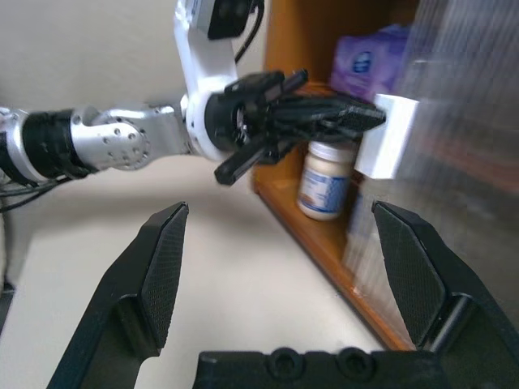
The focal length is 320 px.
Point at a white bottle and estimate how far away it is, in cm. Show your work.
Location: (324, 181)
Edges: (303, 174), (349, 184)
Span in the image = sqrt((349 - 303)**2 + (184 - 174)**2) = 47 px
Physical span ~ 5.4 cm
Depth = focal length * physical span / span in the image = 320 * 5.4 / 47 = 36.8 cm
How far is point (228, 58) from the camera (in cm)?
25.3
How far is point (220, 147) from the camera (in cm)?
24.5
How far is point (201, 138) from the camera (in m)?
0.25
